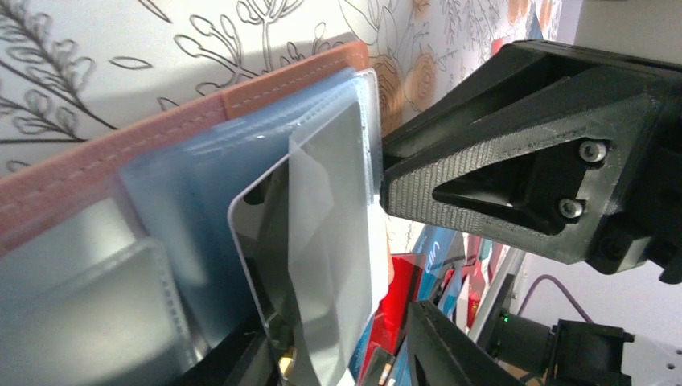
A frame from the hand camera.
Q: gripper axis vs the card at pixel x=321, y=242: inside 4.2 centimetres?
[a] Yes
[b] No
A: a
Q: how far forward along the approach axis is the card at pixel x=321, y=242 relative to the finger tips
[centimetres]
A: 0.9 centimetres.
